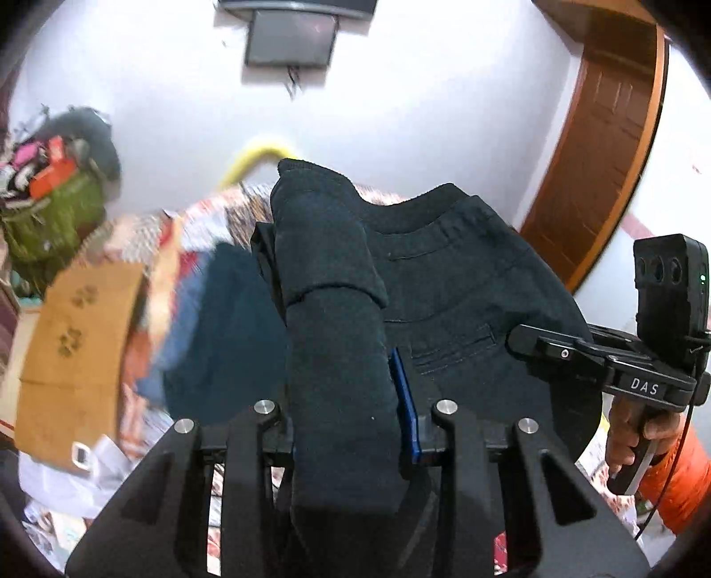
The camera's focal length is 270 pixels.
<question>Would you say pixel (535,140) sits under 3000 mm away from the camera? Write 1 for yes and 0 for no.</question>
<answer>1</answer>
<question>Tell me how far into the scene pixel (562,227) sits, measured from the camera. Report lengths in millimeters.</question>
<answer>1739 mm.</answer>
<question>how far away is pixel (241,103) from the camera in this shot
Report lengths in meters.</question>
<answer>Pixel (241,103) sits about 1.000 m away.</answer>
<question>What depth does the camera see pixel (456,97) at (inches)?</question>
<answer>That's 50.0 in.</answer>
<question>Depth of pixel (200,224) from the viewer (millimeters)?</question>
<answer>The depth is 565 mm.</answer>
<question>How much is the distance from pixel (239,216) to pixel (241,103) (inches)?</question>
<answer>The distance is about 33.3 in.</answer>
